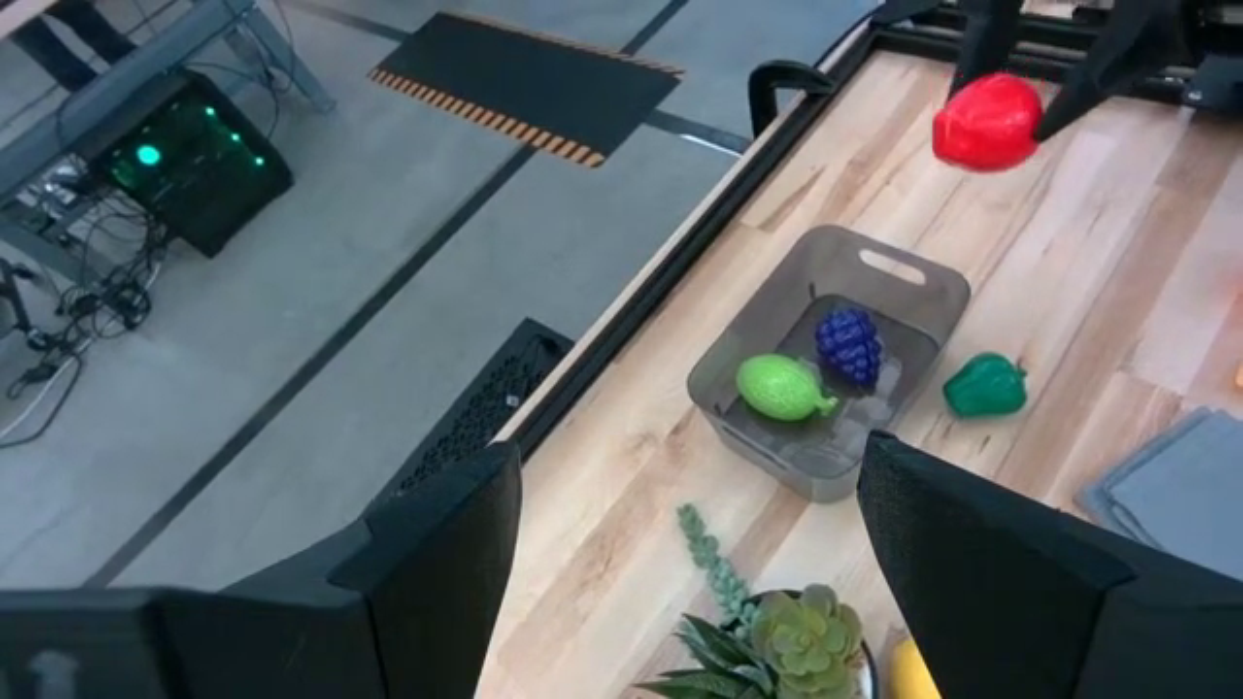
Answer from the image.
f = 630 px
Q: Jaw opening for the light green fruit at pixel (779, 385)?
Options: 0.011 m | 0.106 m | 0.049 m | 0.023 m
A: 0.049 m
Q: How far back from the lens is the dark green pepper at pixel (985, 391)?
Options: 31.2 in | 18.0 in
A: 18.0 in
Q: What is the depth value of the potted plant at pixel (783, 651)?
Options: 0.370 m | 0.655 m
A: 0.370 m
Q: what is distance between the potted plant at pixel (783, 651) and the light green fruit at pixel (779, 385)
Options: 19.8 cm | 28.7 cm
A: 19.8 cm
